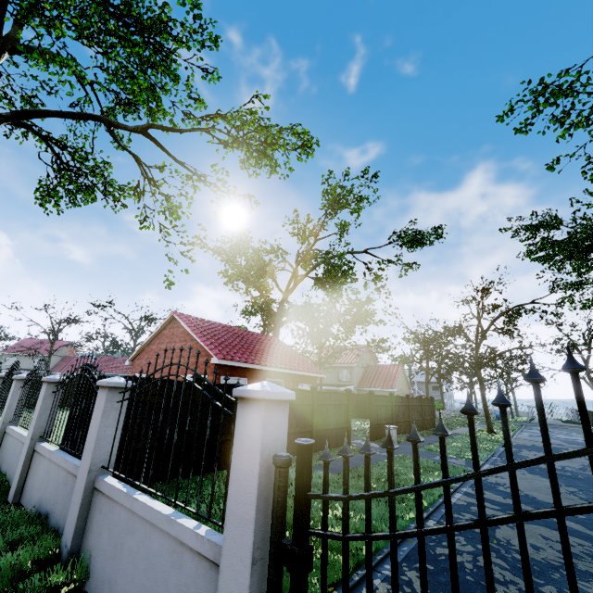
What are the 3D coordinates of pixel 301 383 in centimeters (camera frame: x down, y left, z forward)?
(644, -38, 2203)

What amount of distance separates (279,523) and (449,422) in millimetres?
36247

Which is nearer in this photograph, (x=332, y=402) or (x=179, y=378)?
(x=332, y=402)

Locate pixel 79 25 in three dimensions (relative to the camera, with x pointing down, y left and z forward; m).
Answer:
(-12.63, 10.13, 13.82)

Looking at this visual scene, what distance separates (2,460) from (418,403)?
75.6 feet

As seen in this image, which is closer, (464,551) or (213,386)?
(213,386)

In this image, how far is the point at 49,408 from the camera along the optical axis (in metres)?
6.60

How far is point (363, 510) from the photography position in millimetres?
6422

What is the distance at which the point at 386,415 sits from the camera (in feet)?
59.0

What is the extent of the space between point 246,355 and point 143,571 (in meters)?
15.5

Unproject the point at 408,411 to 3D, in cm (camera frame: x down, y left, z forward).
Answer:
(813, -787, 2089)

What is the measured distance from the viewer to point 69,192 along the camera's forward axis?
20891 millimetres

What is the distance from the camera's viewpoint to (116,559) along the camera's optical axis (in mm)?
3502

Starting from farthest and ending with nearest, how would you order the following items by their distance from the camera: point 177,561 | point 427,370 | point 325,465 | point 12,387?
point 427,370
point 12,387
point 177,561
point 325,465

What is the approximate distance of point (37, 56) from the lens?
45.5 ft

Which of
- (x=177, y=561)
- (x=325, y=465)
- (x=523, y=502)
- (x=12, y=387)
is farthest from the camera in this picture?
(x=12, y=387)

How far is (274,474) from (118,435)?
11.5ft

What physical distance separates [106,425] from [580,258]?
4401 cm

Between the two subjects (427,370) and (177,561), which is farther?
(427,370)

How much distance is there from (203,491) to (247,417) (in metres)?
5.55

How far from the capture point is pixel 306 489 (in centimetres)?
224

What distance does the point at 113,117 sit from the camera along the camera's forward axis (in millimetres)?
28188

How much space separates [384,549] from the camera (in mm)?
5000
